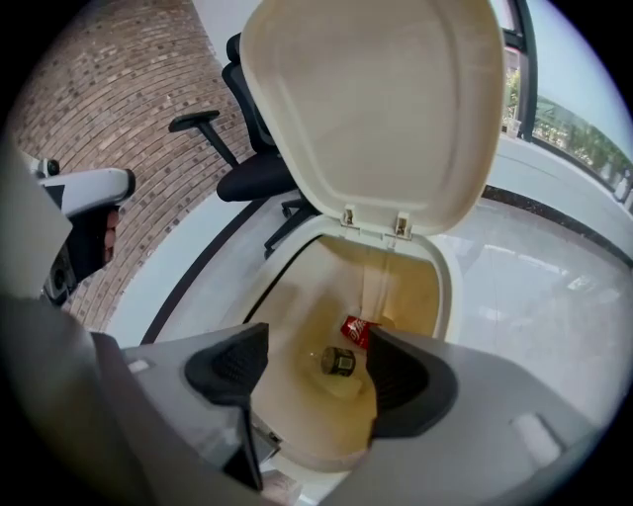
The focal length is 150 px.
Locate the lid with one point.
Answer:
[375, 110]

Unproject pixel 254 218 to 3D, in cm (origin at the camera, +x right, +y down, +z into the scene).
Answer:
(-53.4, -27.7, 118.2)

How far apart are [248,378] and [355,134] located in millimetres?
191

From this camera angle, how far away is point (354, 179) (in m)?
0.147

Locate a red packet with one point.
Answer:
(361,331)

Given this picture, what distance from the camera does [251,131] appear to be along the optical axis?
593 millimetres

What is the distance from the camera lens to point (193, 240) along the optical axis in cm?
85.9

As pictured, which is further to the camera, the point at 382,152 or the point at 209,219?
the point at 209,219

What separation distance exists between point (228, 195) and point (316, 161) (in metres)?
0.392

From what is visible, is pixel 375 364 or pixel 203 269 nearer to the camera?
pixel 375 364

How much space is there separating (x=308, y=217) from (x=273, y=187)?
1.239 ft

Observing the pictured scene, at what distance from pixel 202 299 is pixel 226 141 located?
1.174 m

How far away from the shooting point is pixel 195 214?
2.804ft

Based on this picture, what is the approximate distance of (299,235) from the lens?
7.78 inches

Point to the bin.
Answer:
(450, 296)

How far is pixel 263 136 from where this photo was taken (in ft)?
2.053

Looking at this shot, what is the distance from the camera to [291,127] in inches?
4.88

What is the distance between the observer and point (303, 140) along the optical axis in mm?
135

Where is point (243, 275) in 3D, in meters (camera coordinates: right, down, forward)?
(-0.470, 0.148, 0.879)
